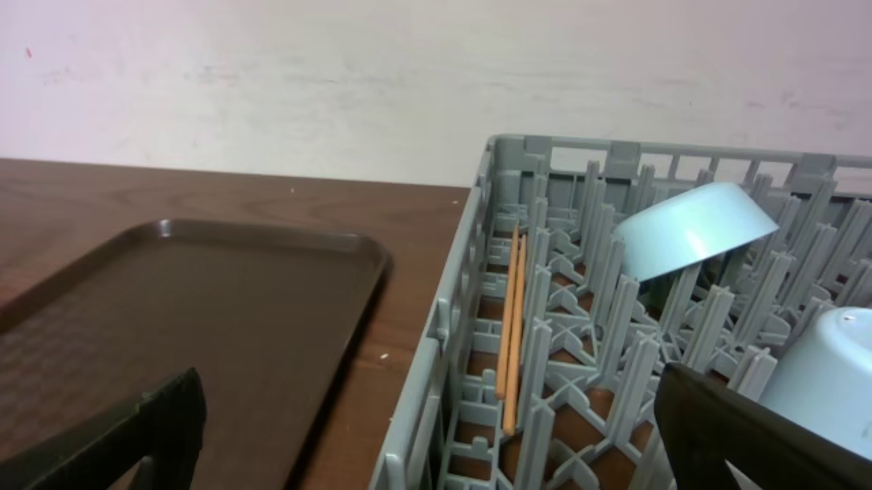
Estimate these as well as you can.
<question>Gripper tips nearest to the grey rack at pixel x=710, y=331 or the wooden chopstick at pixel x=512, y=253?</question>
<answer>the grey rack</answer>
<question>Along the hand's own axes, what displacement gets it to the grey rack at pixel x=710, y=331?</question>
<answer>right: 170 mm, down: 90 mm and forward: 151 mm</answer>
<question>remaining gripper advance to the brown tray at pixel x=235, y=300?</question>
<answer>roughly 266 mm</answer>
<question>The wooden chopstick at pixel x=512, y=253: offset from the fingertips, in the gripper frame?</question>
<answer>right: 75 mm, down: 113 mm and forward: 308 mm</answer>
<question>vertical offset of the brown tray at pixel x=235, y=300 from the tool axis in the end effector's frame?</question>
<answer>down: 140 mm</answer>
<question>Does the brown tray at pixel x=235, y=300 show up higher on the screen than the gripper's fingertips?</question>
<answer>yes</answer>
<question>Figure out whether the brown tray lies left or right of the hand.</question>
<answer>left</answer>
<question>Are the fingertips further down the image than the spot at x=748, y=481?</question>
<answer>no</answer>
